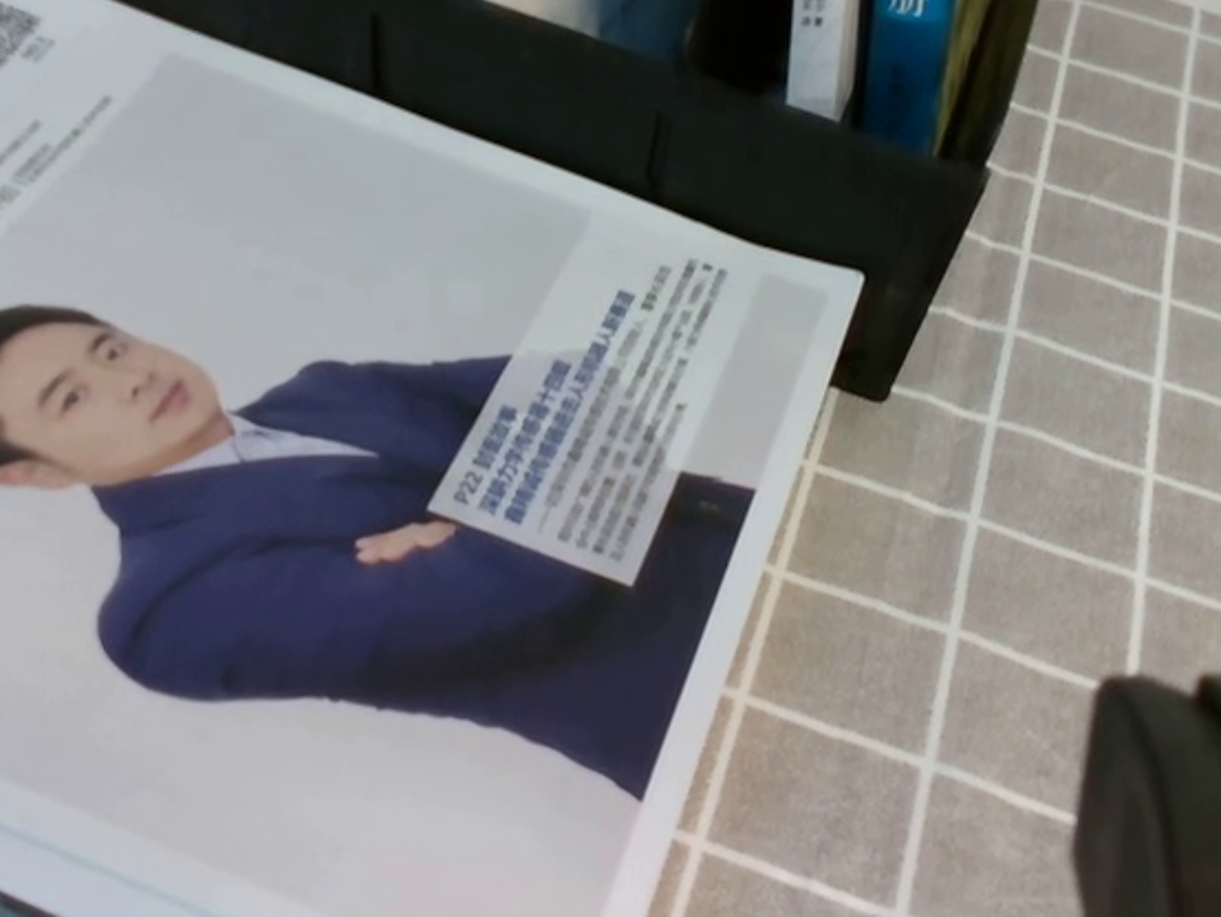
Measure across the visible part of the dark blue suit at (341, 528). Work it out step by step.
Actual size ≈ 13.5 cm
Endpoints: (131, 483), (711, 608)
Size in pixels = √((711 − 131)² + (608 − 483)²) = 593 px
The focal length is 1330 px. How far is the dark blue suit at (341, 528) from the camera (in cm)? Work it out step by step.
Depth = focal length × actual size ÷ size in pixels = 1330 × 13.5 ÷ 593 = 30.3 cm
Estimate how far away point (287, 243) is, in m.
0.351
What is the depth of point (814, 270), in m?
0.368
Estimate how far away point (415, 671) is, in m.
0.288
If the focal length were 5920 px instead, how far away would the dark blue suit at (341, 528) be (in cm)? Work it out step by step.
Depth = focal length × actual size ÷ size in pixels = 5920 × 13.5 ÷ 593 = 134.8 cm
